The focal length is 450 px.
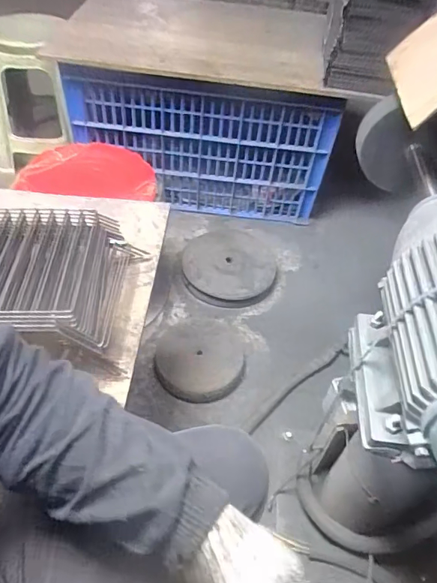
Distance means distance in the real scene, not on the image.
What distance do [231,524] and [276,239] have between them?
1.198 m

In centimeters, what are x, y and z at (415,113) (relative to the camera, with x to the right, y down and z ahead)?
(29.7, -26.8, 66.2)

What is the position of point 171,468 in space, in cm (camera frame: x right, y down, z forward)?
(-3.9, 14.8, 39.3)

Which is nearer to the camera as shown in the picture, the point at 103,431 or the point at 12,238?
the point at 103,431

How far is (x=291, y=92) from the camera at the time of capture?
124.8 cm

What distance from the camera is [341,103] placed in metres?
1.264

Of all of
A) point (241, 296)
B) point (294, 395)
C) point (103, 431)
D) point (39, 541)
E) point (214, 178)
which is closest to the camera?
point (103, 431)

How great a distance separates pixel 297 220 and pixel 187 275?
481mm

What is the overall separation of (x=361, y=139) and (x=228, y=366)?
0.603 meters

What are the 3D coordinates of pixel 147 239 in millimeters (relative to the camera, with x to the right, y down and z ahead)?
(-118, -87, 753)

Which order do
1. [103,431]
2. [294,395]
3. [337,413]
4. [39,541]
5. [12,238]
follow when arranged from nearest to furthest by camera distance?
[103,431] < [39,541] < [12,238] < [337,413] < [294,395]

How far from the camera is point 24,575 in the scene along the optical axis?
1.435ft

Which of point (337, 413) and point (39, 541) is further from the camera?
point (337, 413)

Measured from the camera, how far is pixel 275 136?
1.369 m

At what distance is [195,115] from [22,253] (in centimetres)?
82.9

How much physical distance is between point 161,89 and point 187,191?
1.210 ft

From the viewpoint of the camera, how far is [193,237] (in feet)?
4.912

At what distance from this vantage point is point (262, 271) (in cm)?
132.9

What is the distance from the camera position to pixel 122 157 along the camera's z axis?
1.116m

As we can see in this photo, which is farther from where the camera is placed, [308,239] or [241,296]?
[308,239]

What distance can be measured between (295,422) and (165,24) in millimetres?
1223

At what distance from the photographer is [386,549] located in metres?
0.839

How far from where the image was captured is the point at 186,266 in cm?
139.3
